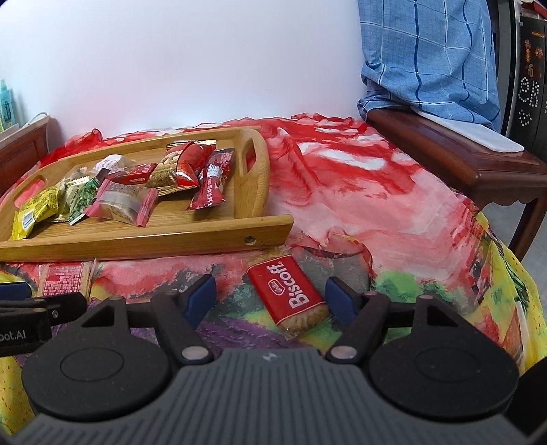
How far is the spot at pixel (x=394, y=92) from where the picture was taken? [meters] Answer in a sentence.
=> The camera is separated from the spot at pixel (x=394, y=92) by 0.499 meters.
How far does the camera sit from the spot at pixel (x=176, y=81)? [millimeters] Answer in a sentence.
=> From where the picture was taken, the spot at pixel (x=176, y=81) is about 562 millimeters away.
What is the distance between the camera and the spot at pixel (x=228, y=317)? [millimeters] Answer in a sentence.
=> Seen from the camera, the spot at pixel (x=228, y=317) lies at a depth of 148 millimeters.
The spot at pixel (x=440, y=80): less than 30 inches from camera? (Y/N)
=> Y.
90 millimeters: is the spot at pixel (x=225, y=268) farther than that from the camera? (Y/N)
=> Y.
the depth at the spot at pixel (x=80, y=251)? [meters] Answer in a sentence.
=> The spot at pixel (x=80, y=251) lies at roughly 0.166 meters from the camera.
